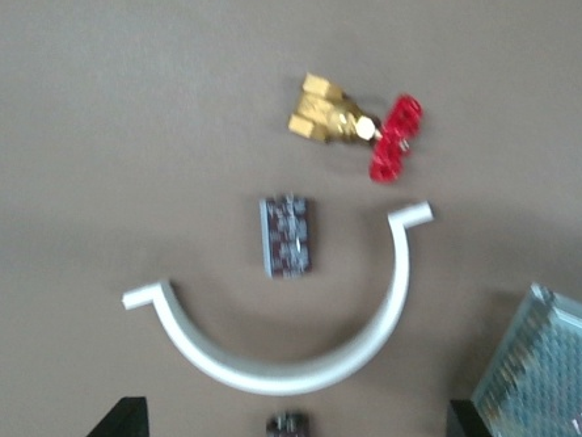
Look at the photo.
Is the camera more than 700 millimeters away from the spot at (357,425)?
No.
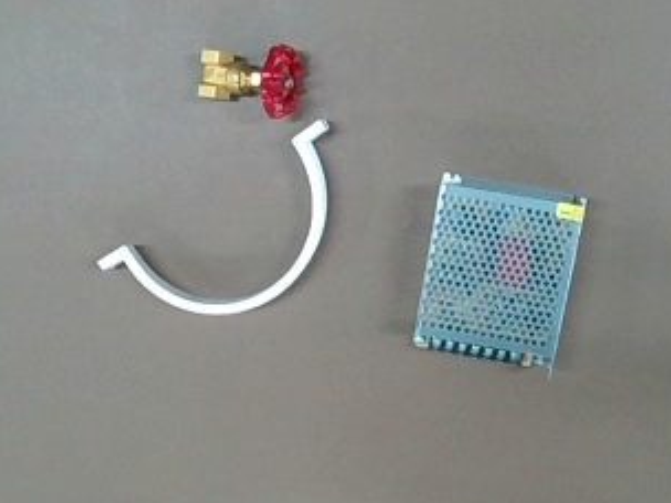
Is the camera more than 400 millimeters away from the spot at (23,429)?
Yes.
